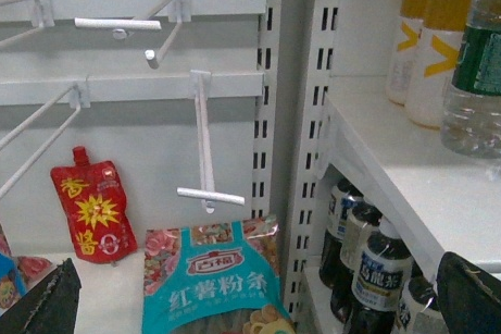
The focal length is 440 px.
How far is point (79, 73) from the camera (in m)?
0.522
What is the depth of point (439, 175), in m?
0.375
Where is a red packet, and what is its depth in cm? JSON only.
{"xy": [89, 188], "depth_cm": 60.7}
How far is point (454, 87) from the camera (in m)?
0.393
